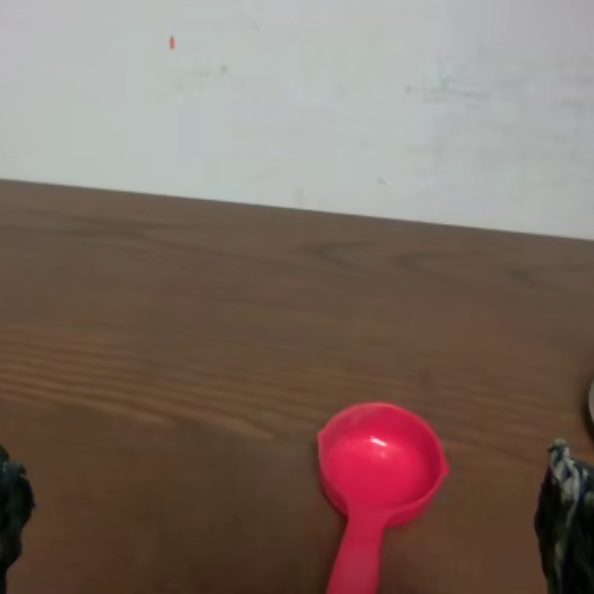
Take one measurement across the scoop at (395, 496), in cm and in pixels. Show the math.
Real span ≈ 5.3 cm
Edge pixels: (330, 500), (433, 494)
Span in the image = √((433 − 330)² + (500 − 494)²) = 103 px
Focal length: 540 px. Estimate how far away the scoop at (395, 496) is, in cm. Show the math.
Depth = focal length × real span ÷ span in the image = 540 × 5.3 ÷ 103 = 27.8 cm
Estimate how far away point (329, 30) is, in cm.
51.3
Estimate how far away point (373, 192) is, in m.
0.59
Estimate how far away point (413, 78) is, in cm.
52.6
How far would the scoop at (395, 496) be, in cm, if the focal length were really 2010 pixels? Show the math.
Depth = focal length × real span ÷ span in the image = 2010 × 5.3 ÷ 103 = 103.4 cm
